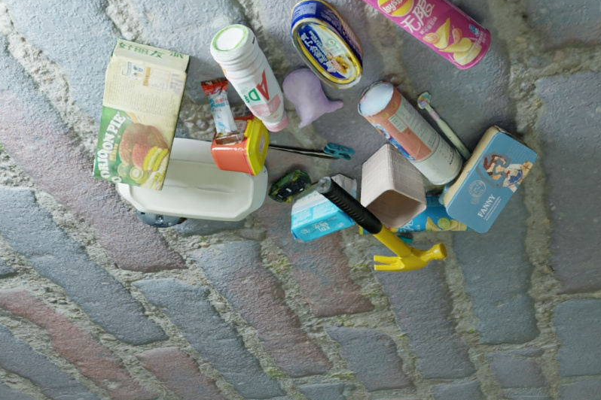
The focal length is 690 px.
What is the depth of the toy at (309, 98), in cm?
110.1
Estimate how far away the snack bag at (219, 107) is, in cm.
110.6
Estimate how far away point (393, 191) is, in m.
1.167
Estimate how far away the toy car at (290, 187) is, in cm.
127.5
